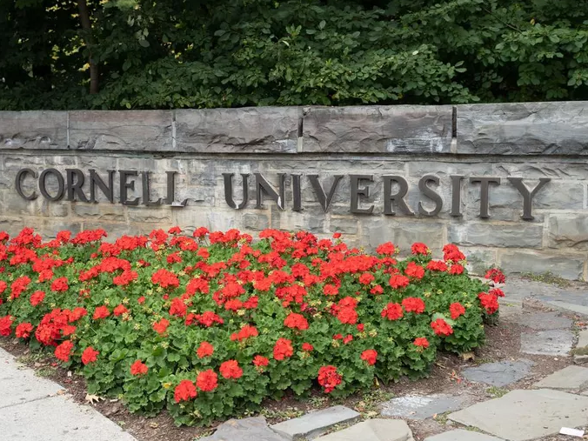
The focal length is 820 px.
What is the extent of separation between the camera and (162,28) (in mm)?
8026

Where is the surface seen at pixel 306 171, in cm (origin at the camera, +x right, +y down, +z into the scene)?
(10, -40, 668)

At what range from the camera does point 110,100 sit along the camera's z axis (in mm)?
7920

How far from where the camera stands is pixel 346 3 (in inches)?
314

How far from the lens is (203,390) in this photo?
3506 mm

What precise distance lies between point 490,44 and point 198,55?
9.35ft

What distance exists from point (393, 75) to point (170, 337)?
387 centimetres

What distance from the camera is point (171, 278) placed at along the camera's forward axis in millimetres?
4579

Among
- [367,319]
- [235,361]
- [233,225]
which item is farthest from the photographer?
[233,225]

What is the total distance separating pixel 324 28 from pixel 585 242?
299cm

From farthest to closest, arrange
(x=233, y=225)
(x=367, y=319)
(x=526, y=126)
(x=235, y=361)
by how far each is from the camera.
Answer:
1. (x=233, y=225)
2. (x=526, y=126)
3. (x=367, y=319)
4. (x=235, y=361)

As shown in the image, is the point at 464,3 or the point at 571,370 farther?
the point at 464,3

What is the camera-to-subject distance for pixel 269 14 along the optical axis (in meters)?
7.48

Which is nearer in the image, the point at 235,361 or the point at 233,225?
the point at 235,361

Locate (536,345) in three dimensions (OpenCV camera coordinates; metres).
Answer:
(1.37, 0.71, 4.63)

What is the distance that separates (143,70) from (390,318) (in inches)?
186

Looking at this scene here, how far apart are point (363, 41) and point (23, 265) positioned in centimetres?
362

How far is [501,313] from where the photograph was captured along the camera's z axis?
5.25 metres

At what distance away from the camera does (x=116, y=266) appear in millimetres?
5086

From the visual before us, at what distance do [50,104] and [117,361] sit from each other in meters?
5.59

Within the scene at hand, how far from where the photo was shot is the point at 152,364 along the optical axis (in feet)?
12.4

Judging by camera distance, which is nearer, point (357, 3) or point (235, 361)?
point (235, 361)

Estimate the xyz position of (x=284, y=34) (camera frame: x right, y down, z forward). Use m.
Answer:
(-0.09, -1.73, 7.59)
